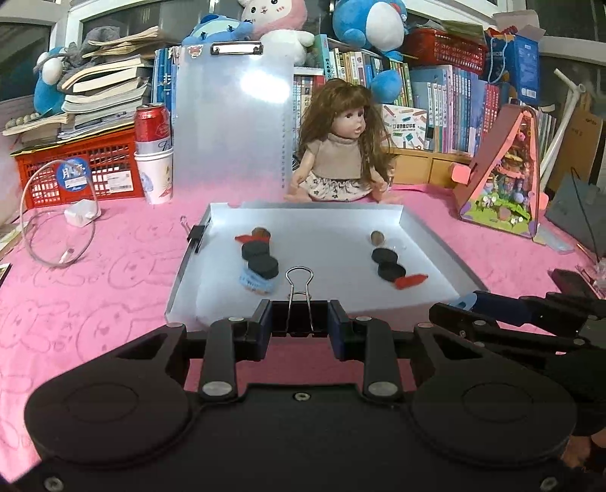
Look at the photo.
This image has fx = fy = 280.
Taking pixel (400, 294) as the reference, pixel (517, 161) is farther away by 4.6 in.
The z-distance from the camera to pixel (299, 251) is 13.9 in.
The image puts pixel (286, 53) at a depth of 18.1 in.
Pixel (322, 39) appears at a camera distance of 19.5 in.
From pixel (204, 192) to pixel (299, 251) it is 9.7 in.
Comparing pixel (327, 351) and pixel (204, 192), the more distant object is pixel (204, 192).
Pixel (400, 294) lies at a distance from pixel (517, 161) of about 15.1 in.
